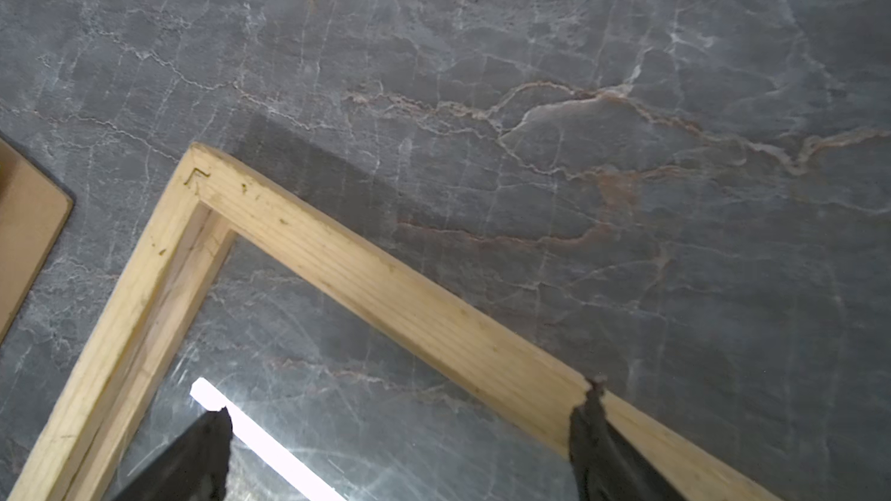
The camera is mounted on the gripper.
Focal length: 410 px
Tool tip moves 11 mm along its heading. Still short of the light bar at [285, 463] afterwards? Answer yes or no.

Yes

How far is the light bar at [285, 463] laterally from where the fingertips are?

35 mm left

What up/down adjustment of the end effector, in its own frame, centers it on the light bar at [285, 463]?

45 mm down

